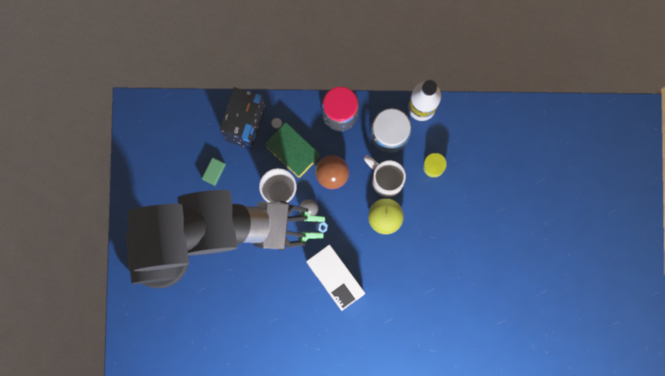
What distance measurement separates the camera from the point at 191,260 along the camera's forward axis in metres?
2.84

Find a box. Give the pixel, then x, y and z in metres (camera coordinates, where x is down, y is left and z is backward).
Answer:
(335, 277), at (0.187, -0.006, -2.760)

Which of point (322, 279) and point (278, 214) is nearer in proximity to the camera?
point (278, 214)

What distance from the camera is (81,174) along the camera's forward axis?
3.67m

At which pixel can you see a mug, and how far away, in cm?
(387, 177), 285.9 cm

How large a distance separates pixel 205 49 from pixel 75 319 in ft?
2.71

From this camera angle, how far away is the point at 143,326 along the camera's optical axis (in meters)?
2.83

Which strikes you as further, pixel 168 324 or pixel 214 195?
pixel 168 324

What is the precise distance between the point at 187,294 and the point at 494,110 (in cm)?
77.5

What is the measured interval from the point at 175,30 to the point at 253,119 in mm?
1080

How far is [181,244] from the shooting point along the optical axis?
2.33 metres

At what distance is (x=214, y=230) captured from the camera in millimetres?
2380

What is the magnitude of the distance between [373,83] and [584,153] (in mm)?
955

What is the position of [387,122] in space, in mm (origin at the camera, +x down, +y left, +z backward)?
(-137, -116, -2781)

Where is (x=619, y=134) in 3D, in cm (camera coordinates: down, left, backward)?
(-11.7, -62.4, -287.4)

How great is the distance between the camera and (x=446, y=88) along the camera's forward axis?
3.69 metres

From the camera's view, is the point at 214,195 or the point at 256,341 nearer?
the point at 214,195

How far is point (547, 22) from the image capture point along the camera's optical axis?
371.3 centimetres

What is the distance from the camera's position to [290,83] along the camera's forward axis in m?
3.69
